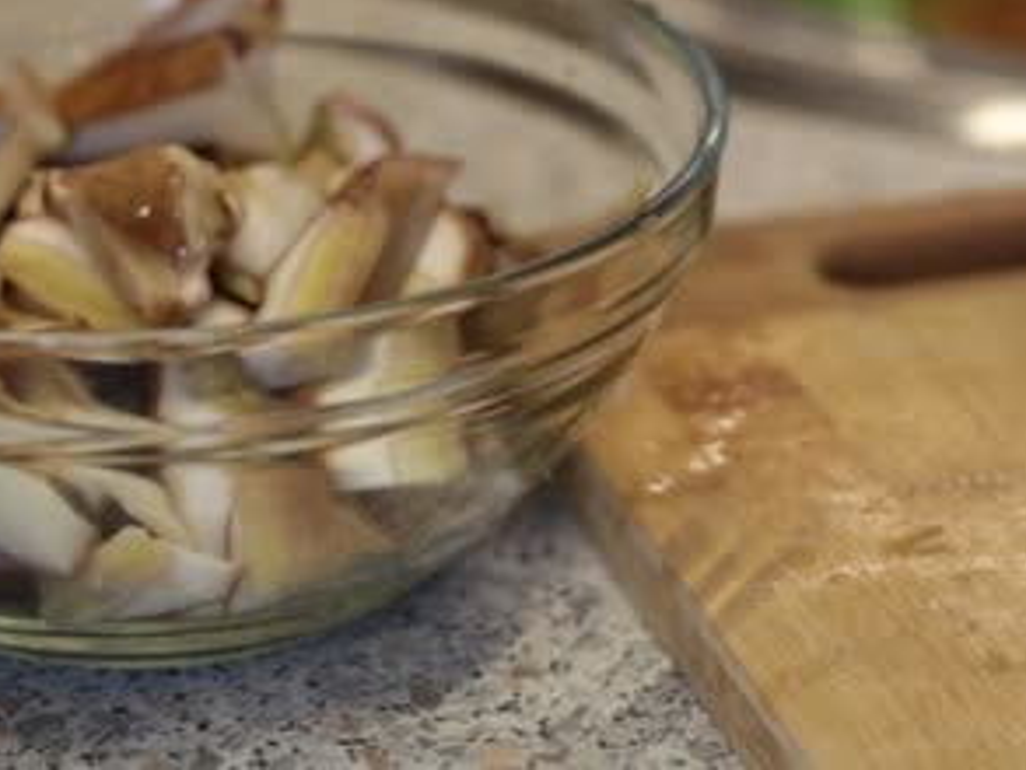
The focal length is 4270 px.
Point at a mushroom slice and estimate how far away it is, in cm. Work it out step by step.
Pixel: (411, 369)
Edge pixels: (376, 488), (463, 211)
Size in the image = √((463 − 376)² + (488 − 211)²) = 290 px
Actual size ≈ 5.4 cm
Distance = focal length × actual size ÷ size in the image = 4270 × 5.4 ÷ 290 = 79.5 cm
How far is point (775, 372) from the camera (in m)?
0.896
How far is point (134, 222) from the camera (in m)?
0.803
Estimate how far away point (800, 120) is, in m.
1.086
